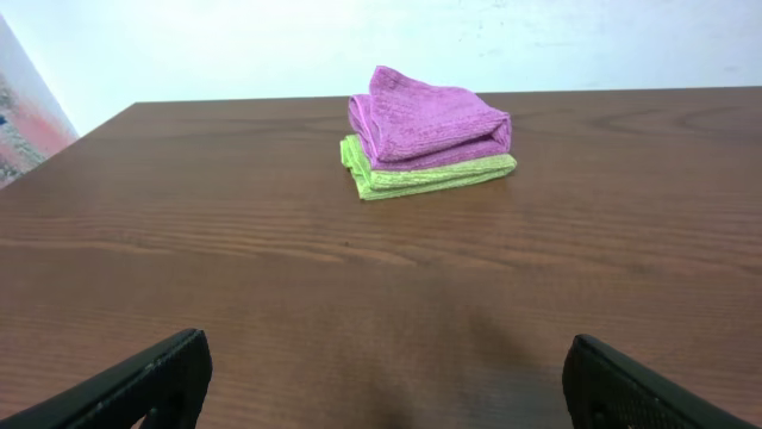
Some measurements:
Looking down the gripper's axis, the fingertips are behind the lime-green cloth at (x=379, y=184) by 10.7 in.
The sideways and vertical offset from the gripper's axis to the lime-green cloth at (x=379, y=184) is 0.1 in left and 2.4 in down.
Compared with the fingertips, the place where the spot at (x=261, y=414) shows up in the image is lower.
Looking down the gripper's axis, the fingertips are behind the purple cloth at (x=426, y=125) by 11.6 in.
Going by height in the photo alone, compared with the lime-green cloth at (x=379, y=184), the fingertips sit lower.
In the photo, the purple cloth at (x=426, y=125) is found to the right of the gripper.
